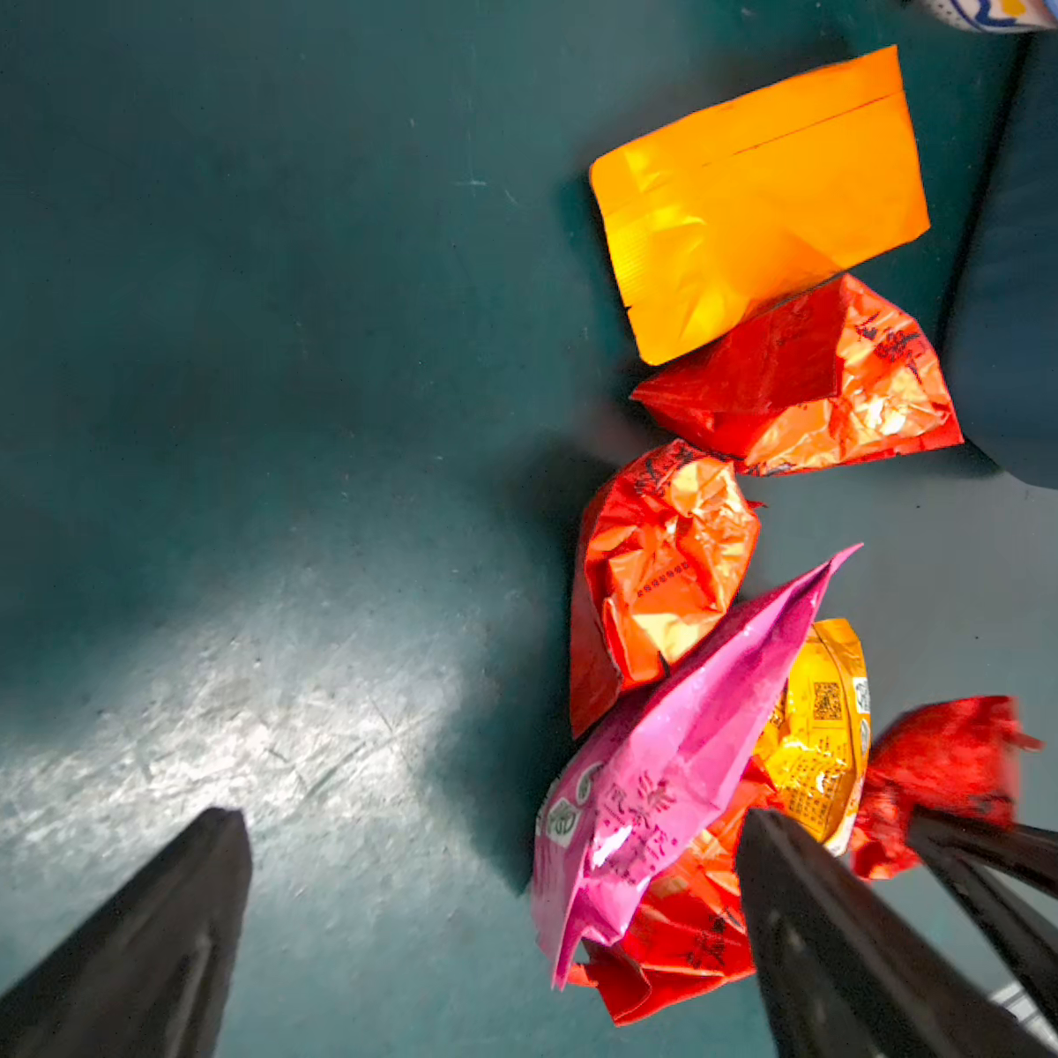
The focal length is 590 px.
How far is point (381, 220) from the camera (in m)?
0.139
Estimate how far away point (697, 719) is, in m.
0.162
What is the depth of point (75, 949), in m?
0.065
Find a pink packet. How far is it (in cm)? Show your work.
Location: (648, 784)
Edges: (536, 924), (824, 563)
Size in pixels = √((824 - 536)² + (924 - 563)²) = 462 px
True size ≈ 12.8 cm
Distance = focal length × true size / size in pixels = 590 × 12.8 / 462 = 16.3 cm
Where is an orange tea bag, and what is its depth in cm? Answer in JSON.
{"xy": [765, 192], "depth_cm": 17.0}
